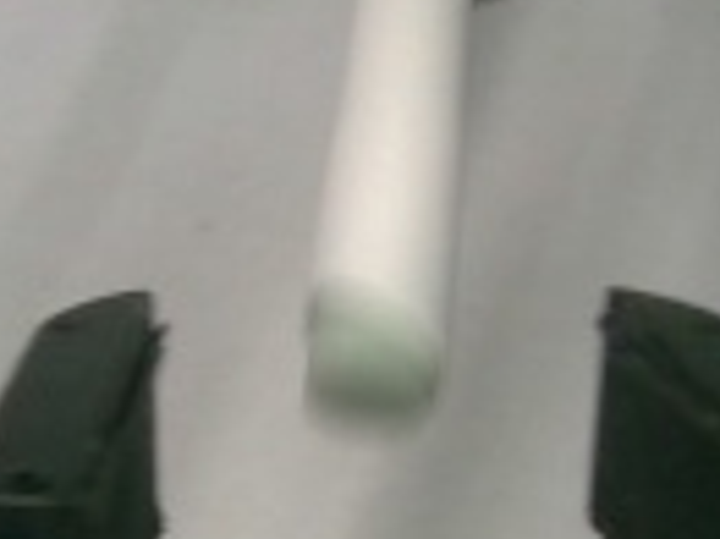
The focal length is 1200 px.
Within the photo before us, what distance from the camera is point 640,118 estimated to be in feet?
0.737

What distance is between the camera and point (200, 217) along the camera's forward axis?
214mm

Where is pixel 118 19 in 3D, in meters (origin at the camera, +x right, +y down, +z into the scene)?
(-0.047, -0.048, 0.229)

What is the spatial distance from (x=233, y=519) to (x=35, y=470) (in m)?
0.123

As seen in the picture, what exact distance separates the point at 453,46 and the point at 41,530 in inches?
2.88

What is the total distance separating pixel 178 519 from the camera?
7.60 inches

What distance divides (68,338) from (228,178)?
0.125m

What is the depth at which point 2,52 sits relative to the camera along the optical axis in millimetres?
226

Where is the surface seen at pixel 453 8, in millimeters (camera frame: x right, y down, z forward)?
(9, -27, 128)

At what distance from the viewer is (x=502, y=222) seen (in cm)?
21.6

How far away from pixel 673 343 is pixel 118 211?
13.9 cm

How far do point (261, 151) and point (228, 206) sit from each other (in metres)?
0.012

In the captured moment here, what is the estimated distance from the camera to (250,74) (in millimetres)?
225

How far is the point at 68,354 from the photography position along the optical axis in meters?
0.091

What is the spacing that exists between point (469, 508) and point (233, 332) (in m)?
0.050

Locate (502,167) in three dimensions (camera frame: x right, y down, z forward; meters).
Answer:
(0.025, -0.018, 0.220)

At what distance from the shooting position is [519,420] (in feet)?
0.662

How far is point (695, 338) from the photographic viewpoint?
0.306 feet
